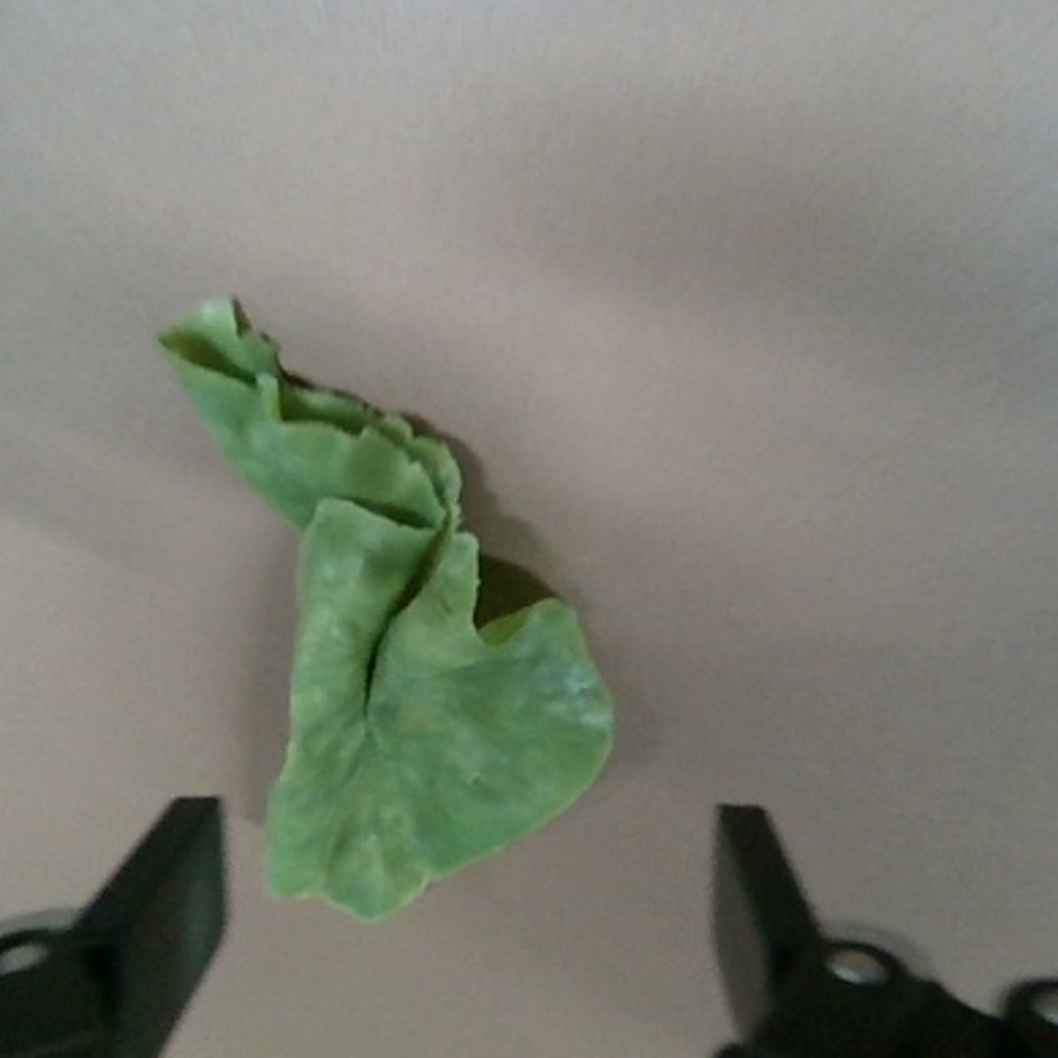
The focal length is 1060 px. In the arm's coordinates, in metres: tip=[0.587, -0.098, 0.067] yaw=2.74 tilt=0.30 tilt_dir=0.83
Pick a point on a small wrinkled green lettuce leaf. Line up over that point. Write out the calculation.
Small wrinkled green lettuce leaf: at (447, 730)
Going straight down, the gripper lands at: (514, 671)
Gap right in the picture ≈ -0.015 m
Gap up in the picture ≈ -0.017 m
Picture right, in the arm's axes = (cos(yaw), sin(yaw)) = (cos(2.74), sin(2.74)) = (-0.920, 0.391)
Picture up, in the arm's axes = (-sin(yaw), cos(yaw)) = (-0.391, -0.920)
Move = gap right × picture right + gap up × picture up = -0.015 × (-0.920, 0.391) + (-0.017) × (-0.391, -0.920) = (0.020, 0.010) m
Target = tip + move = (0.587, -0.098) + (0.020, 0.010) = (0.607, -0.088) m
Distance to move = √(0.020² + 0.010²) = 0.022 m
Lined up before moving (within 0.02 m)? 0.022 ≥ 0.02, so no
